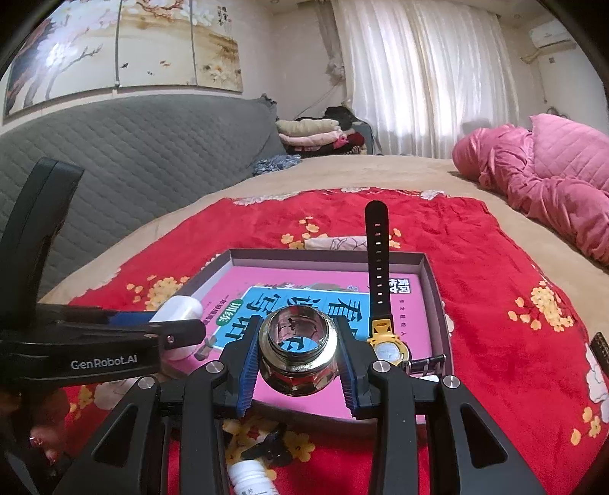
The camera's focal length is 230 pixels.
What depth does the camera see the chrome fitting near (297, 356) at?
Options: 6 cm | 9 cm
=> 9 cm
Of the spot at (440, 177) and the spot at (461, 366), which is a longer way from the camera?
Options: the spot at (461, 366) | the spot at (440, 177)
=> the spot at (440, 177)
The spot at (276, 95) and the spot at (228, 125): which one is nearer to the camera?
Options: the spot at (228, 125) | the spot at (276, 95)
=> the spot at (228, 125)
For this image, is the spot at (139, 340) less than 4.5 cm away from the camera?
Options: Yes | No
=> No
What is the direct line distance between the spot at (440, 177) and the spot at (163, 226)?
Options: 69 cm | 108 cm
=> 108 cm
